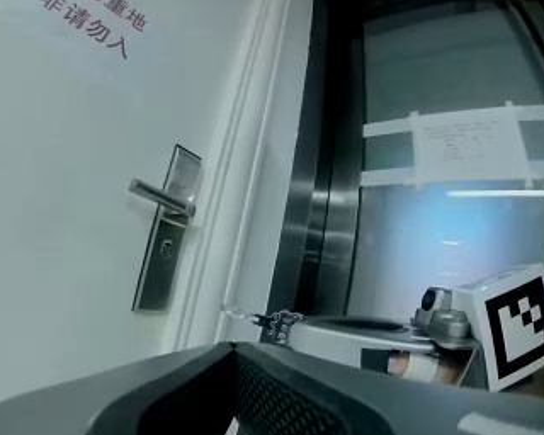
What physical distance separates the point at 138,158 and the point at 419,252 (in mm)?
694

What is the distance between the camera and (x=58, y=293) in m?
0.288

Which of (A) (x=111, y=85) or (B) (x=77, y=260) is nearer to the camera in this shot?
(B) (x=77, y=260)

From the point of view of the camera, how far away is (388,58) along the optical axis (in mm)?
877

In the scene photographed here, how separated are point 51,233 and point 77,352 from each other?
0.194 metres

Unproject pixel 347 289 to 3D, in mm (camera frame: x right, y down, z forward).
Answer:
(214, 200, 701)

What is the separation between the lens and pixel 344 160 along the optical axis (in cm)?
83.3

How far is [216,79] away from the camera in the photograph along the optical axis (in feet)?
1.843

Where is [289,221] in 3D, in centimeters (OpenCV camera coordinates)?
(5.1, 1.2, 72.5)

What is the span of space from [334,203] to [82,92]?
70.7 centimetres

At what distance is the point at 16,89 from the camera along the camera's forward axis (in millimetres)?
229

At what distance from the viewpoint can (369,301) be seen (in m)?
0.664

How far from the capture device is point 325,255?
2.494 ft

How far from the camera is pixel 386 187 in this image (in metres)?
0.741

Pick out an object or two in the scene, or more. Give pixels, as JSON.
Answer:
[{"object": "key", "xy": [267, 325]}]

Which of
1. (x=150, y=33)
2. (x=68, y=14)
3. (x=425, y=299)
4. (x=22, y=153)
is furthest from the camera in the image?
(x=150, y=33)

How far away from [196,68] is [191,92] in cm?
6.6

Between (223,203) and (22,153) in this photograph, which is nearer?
(22,153)
